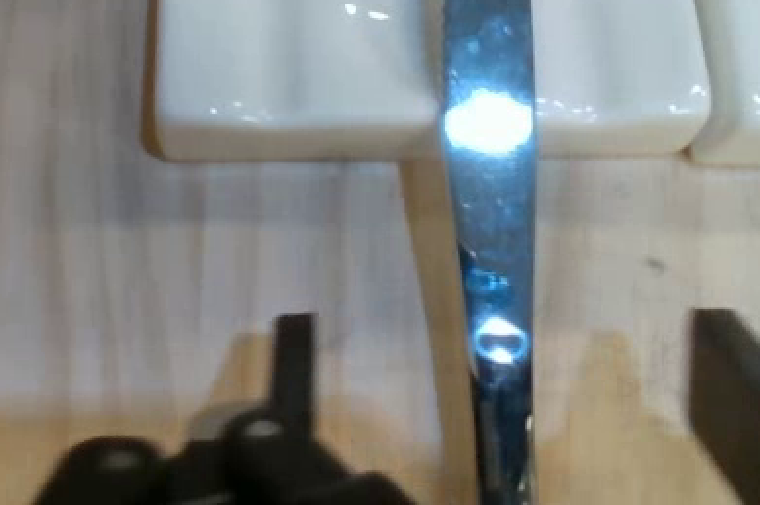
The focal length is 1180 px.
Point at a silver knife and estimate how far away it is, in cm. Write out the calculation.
Pixel: (490, 87)
Edges: (443, 145), (535, 145)
Size in pixels = 535 - 443 = 92 px
Physical size ≈ 1.7 cm
Distance from the camera = focal length · physical size / size in pixels = 1180 · 1.7 / 92 = 21.8 cm
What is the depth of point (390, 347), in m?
0.233
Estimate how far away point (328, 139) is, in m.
0.230
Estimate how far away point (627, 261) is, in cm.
23.8
